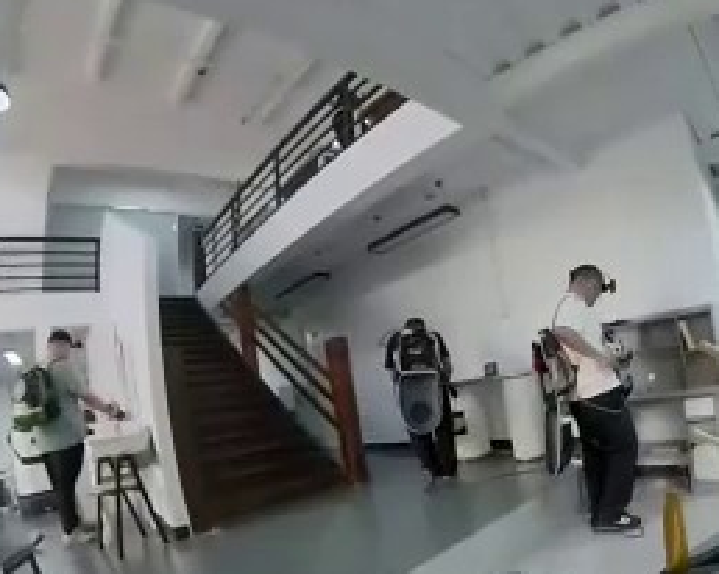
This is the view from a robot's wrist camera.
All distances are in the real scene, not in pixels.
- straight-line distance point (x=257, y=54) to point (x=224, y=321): 12.7 feet.
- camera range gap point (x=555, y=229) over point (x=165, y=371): 1.5 feet.
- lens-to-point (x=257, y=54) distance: 20.9 feet.
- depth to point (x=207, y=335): 18.2 feet.
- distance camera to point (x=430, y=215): 12.3 feet.
